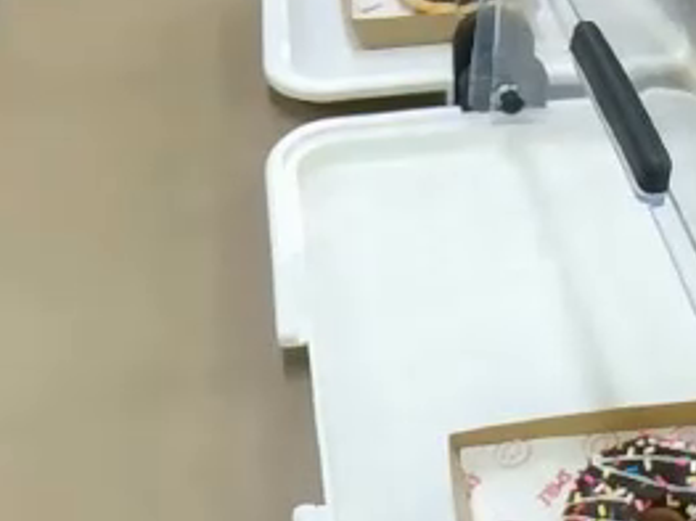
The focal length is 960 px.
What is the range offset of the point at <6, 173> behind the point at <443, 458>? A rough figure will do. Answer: 20cm
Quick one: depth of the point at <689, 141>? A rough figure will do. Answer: 33cm
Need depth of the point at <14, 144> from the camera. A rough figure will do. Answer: 67cm
